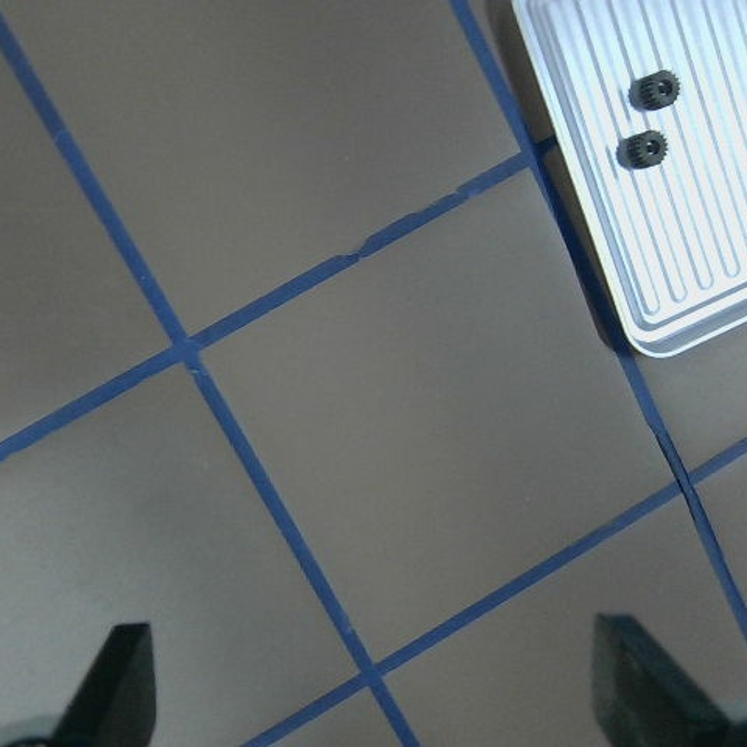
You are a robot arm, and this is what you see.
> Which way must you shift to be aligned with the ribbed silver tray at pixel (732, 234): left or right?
Right.
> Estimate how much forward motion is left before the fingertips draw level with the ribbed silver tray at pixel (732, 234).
Roughly 318 millimetres.
